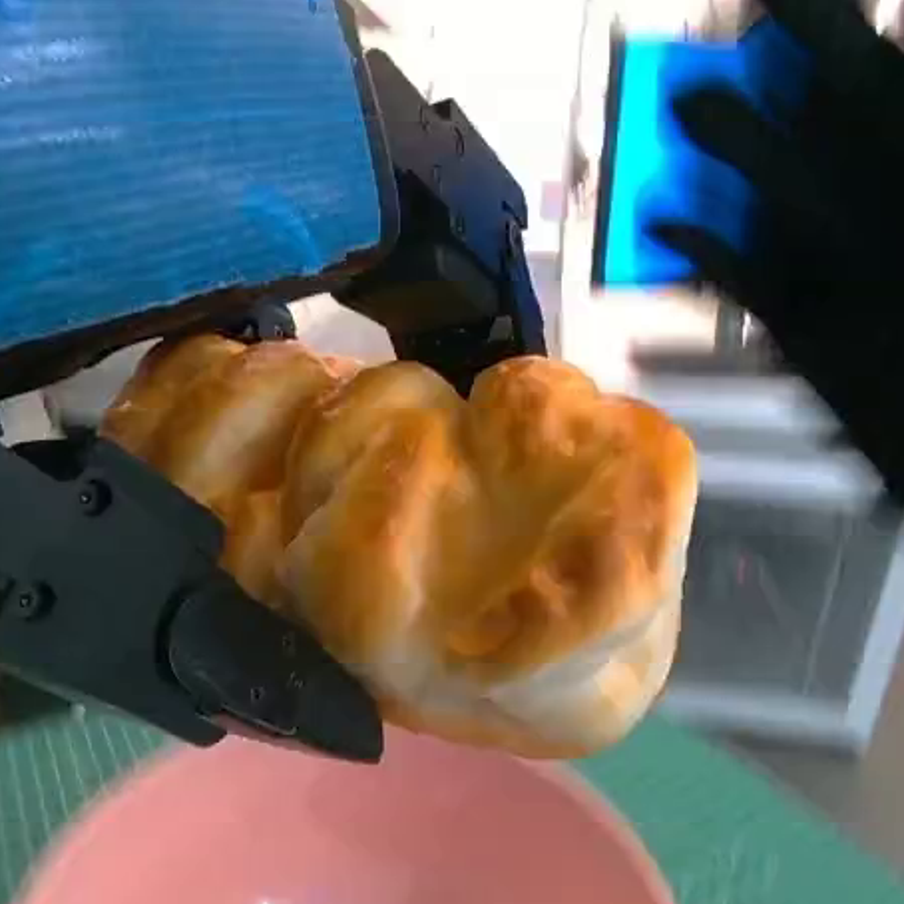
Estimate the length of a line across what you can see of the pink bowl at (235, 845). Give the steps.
True span ≈ 19.1 cm
Edge pixels: (60, 840), (636, 840)
Span in pixels = 636 − 60 = 576 px
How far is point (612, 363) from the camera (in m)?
1.181
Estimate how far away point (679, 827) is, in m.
0.397
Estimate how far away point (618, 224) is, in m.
1.107
